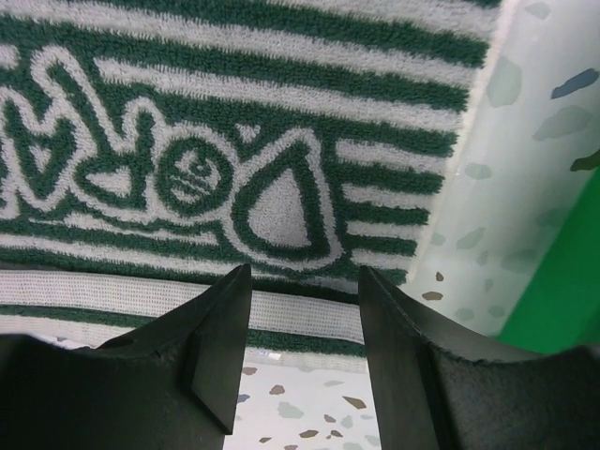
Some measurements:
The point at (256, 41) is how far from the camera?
I'd say 4.9 in.
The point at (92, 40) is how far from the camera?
I'd say 4.9 in.
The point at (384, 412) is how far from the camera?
I'd say 4.0 in.
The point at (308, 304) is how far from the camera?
I'd say 7.0 in.
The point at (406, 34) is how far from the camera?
I'd say 4.9 in.
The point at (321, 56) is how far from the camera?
I'd say 5.0 in.
